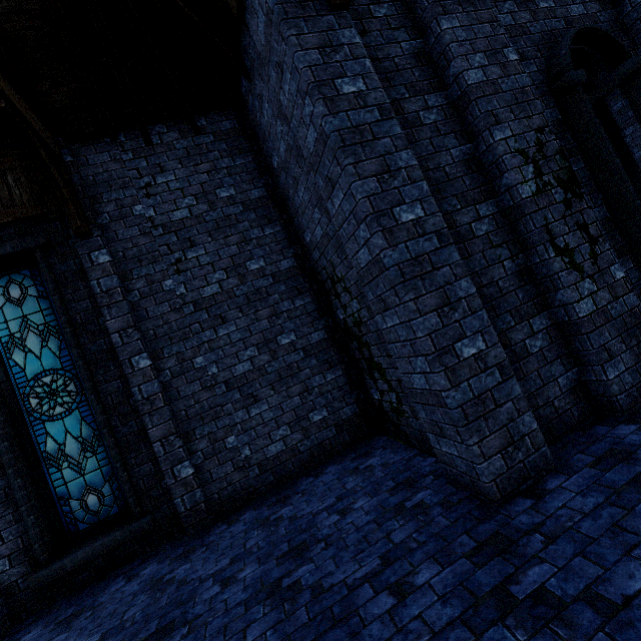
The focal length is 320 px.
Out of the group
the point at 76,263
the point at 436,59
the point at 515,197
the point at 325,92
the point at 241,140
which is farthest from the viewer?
the point at 241,140

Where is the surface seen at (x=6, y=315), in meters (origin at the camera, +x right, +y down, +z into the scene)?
(-5.39, -0.08, 5.50)

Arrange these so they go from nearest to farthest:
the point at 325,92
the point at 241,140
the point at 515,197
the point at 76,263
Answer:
1. the point at 325,92
2. the point at 515,197
3. the point at 76,263
4. the point at 241,140

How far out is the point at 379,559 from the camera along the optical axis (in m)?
2.97

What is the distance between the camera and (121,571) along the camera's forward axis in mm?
4969

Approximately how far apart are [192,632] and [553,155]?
645 cm

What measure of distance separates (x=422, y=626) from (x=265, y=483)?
12.7 feet

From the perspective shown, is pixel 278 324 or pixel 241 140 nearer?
pixel 278 324

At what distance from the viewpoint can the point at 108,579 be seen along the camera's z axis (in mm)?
4887

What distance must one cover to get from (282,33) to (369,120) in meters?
1.29

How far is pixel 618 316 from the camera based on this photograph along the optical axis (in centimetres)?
371

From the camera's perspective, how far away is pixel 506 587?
2223mm

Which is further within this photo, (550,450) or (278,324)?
(278,324)

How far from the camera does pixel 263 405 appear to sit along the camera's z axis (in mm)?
5812

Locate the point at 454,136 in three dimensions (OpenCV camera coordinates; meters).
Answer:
(1.65, -2.26, 3.95)

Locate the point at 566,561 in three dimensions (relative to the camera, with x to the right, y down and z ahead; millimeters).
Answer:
(1707, 1672, 2225)

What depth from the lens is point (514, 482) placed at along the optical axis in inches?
121

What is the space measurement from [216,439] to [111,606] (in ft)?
7.65

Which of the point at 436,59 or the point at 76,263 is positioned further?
the point at 76,263

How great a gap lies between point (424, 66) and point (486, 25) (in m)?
0.89

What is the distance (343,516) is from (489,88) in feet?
17.8

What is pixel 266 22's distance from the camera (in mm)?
3590

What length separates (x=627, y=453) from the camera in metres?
2.97
